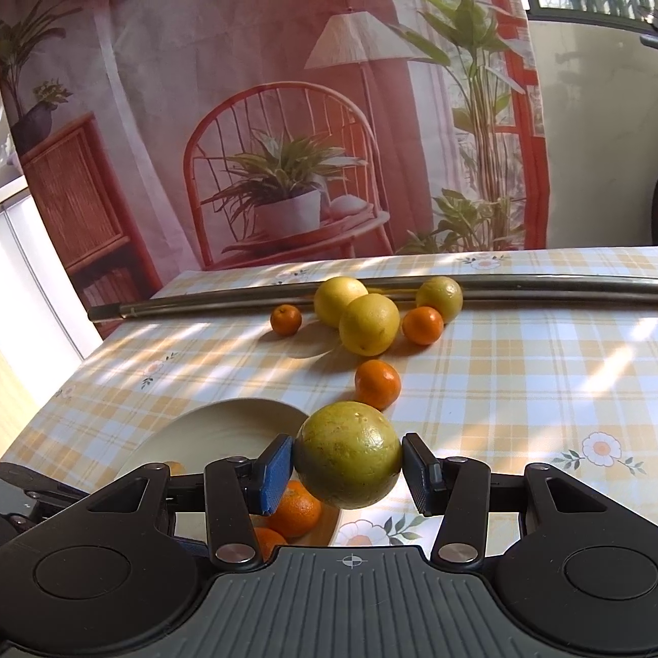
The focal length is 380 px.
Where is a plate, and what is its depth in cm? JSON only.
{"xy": [242, 425], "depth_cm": 30.0}
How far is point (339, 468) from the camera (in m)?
0.119
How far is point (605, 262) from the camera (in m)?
0.400
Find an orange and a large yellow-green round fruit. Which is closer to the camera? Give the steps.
Orange: pixel (377, 384), depth ≈ 28.6 cm
Large yellow-green round fruit: pixel (335, 293), depth ≈ 37.3 cm
Compare the depths: 28.6 < 37.3
Closer to the camera: orange
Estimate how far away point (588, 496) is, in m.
0.068
